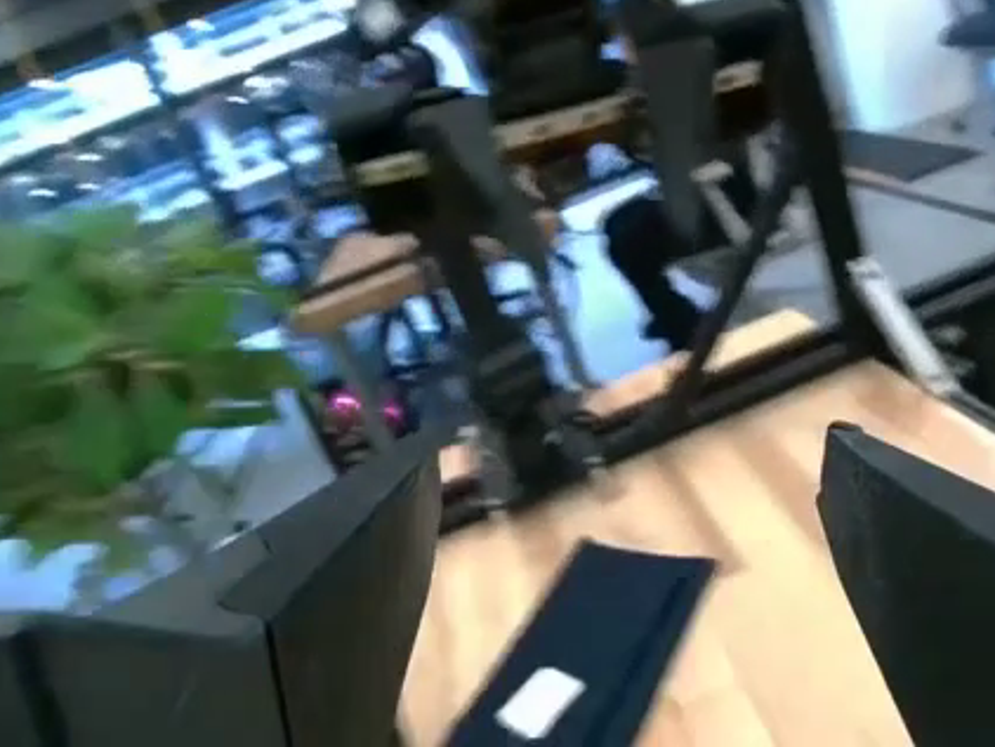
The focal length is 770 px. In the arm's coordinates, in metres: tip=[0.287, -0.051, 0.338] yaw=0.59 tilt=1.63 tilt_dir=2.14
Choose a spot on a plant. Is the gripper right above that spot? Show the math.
Plant: at (12, 368)
Going straight down, the gripper lands: below the picture
Offset right in the picture ~ -0.240 m
Offset up in the picture ~ 0.198 m
Picture right, in the arm's axes = (cos(yaw), sin(yaw)) = (cos(0.59), sin(0.59)) = (0.831, 0.556)
Picture up, in the arm's axes = (-sin(yaw), cos(yaw)) = (-0.556, 0.831)
Move = offset right * picture right + offset up * picture up = -0.240 * (0.831, 0.556) + 0.198 * (-0.556, 0.831) = (-0.310, 0.031) m
Goal = tip + move = (0.287, -0.051) + (-0.310, 0.031) = (-0.023, -0.020) m
Distance to move = sqrt((-0.310)**2 + 0.031**2) = 0.312 m
Lined up (within 0.02 m)? 0.312 >= 0.02, so no
